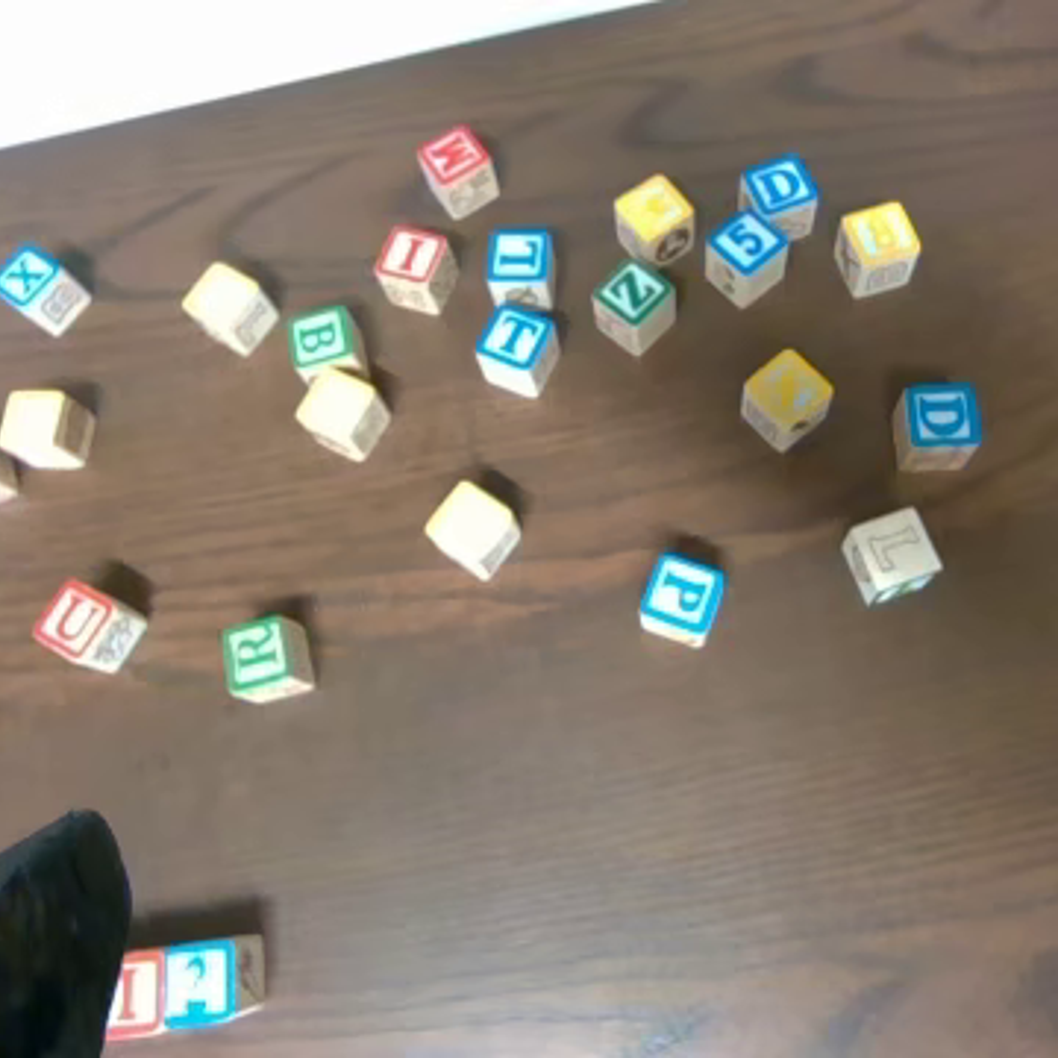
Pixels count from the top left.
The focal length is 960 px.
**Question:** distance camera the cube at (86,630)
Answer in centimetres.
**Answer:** It's about 43.7 centimetres away.

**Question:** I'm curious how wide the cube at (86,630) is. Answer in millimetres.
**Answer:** Best guess: 43 millimetres.

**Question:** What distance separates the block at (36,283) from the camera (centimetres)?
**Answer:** It's roughly 50.3 centimetres from the lens.

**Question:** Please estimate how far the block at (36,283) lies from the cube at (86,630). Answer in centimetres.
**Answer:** Somewhere around 19.9 centimetres.

